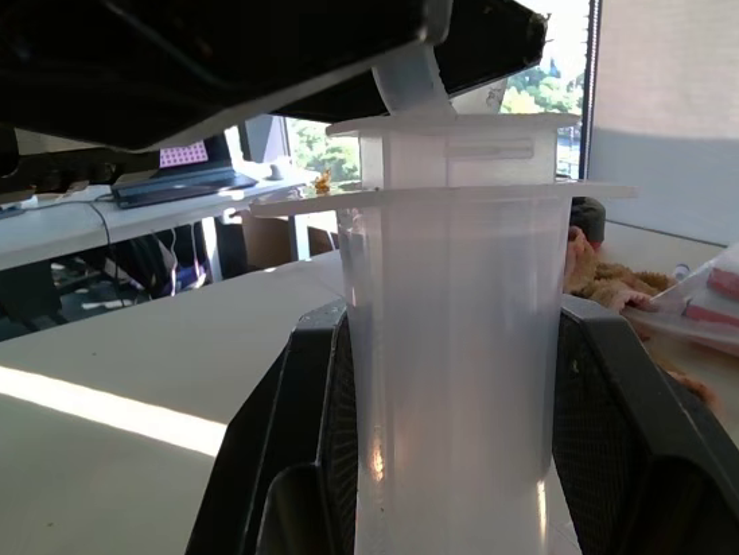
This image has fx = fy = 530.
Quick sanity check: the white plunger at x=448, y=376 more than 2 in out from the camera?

yes

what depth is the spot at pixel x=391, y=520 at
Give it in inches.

3.5 in

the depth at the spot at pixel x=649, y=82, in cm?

83.3 cm

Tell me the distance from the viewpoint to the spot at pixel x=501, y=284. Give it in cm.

7.7 cm

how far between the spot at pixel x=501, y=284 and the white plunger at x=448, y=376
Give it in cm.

1.6 cm

